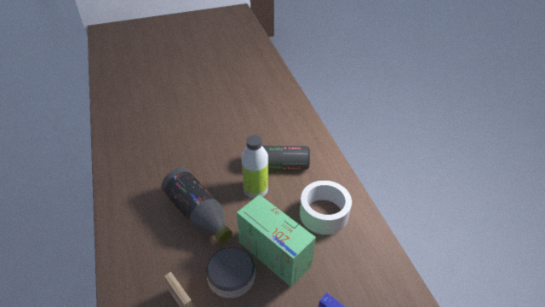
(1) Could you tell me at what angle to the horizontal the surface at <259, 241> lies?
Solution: 90 deg
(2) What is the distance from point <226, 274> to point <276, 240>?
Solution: 4.2 inches
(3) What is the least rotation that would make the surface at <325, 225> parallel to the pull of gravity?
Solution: 0 deg
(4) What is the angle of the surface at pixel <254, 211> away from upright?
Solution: 90 deg
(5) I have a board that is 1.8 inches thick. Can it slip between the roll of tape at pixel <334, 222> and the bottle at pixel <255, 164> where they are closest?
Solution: yes
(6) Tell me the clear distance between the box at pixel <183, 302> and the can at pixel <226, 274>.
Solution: 1.8 inches
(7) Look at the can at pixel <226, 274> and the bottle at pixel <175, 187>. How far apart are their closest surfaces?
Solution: 0.6 inches
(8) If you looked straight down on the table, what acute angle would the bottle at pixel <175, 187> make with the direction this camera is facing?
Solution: 40 deg
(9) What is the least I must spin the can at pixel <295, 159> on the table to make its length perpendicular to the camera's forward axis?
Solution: 1 deg
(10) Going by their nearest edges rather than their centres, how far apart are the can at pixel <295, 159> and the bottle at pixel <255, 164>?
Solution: 0.7 inches
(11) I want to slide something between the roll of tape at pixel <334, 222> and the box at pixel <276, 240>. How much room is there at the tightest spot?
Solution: 2.3 inches
